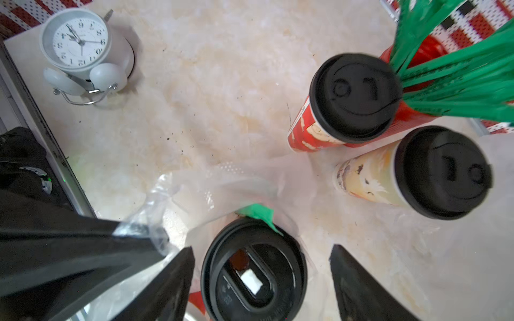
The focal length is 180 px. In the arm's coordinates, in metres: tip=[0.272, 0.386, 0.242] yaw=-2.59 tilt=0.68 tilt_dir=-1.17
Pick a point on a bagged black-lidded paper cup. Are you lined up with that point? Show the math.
Bagged black-lidded paper cup: at (252, 277)
Spot straight below the gripper: (252, 240)
Offset right in the picture ~ 0.001 m
Offset up in the picture ~ -0.027 m
Picture right, in the arm's axes = (cos(yaw), sin(yaw)) = (cos(-2.59), sin(-2.59)) = (-0.852, -0.524)
Picture up, in the arm's axes = (-sin(yaw), cos(yaw)) = (0.524, -0.852)
Move = offset right * picture right + offset up * picture up = 0.001 * (-0.852, -0.524) + (-0.027) * (0.524, -0.852) = (-0.015, 0.022) m
Goal = tip + move = (0.272, 0.386) + (-0.015, 0.022) = (0.257, 0.408) m
Distance to move = sqrt((-0.015)**2 + 0.022**2) = 0.027 m
Lined up (within 0.02 m)? 0.027 >= 0.02, so no
